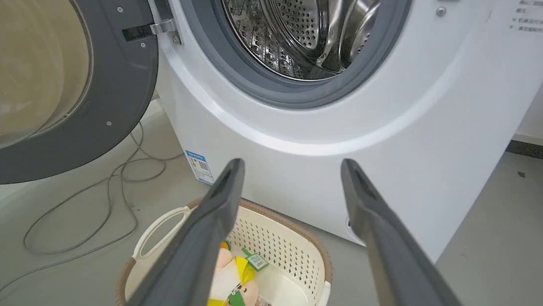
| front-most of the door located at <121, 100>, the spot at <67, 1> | the spot at <67, 1> |
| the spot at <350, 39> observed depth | 62.6 centimeters |
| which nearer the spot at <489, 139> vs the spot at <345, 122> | the spot at <489, 139> |
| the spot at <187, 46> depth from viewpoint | 44.1 centimeters |
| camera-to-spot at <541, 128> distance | 58.9 centimeters |
